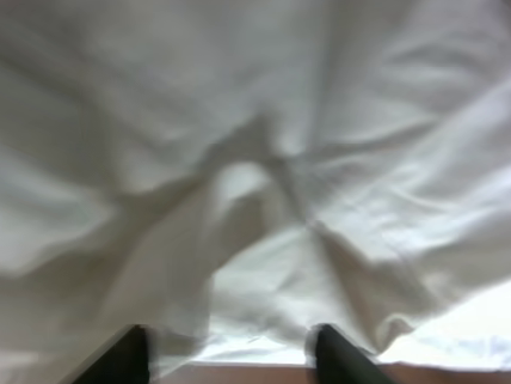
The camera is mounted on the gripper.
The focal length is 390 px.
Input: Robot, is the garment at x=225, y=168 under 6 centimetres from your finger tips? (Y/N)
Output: Y
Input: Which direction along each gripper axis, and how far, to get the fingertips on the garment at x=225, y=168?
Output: 0.1 centimetres left, 3.3 centimetres up, 3.4 centimetres forward
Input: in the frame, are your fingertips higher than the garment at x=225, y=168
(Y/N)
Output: N
